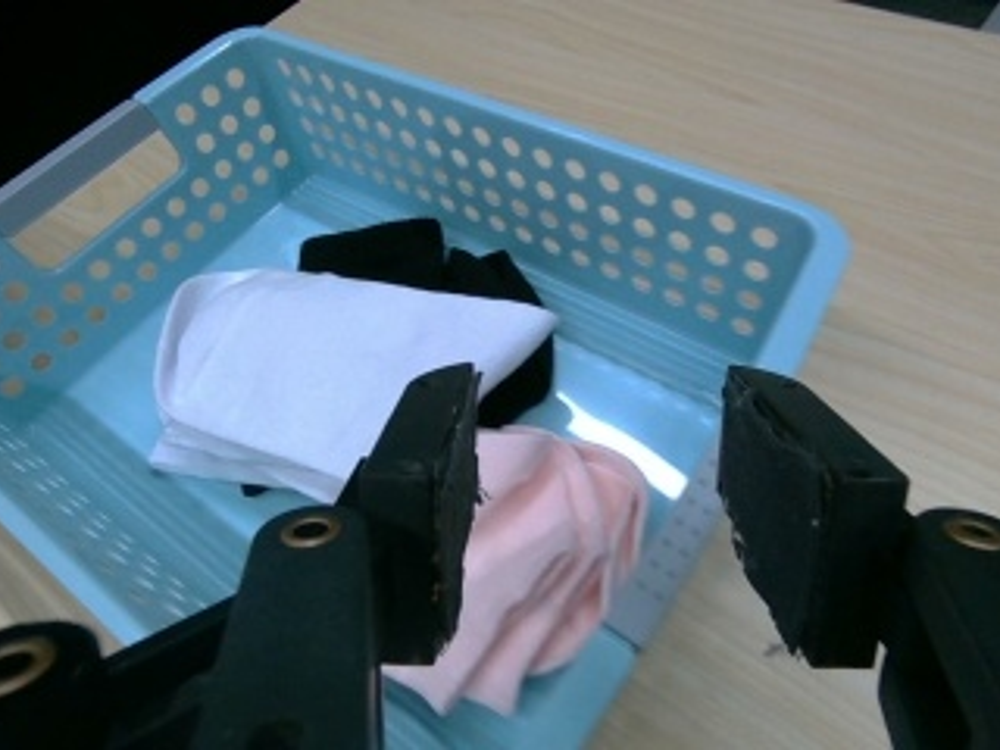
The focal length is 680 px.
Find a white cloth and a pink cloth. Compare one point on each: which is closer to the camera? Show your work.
White cloth: pixel (295, 351), depth: about 25.8 cm
Pink cloth: pixel (560, 514), depth: about 22.4 cm
Comparison: 22.4 < 25.8
Closer: pink cloth
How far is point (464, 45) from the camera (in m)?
0.439
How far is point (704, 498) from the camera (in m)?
0.165
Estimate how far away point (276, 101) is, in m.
0.339
